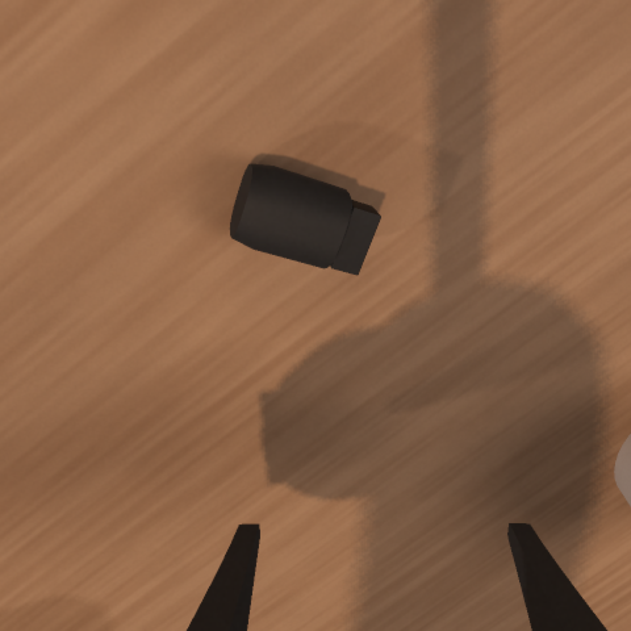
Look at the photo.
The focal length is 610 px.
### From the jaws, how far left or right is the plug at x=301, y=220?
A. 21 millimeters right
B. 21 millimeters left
B

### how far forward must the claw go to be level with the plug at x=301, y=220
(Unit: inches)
0.3 inches.

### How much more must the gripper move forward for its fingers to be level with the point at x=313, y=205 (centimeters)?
1.0 centimeters.

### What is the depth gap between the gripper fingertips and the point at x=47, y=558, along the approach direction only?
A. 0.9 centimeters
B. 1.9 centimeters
B

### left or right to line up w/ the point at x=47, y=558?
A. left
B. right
A

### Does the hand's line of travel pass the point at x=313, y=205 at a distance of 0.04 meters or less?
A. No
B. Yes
A

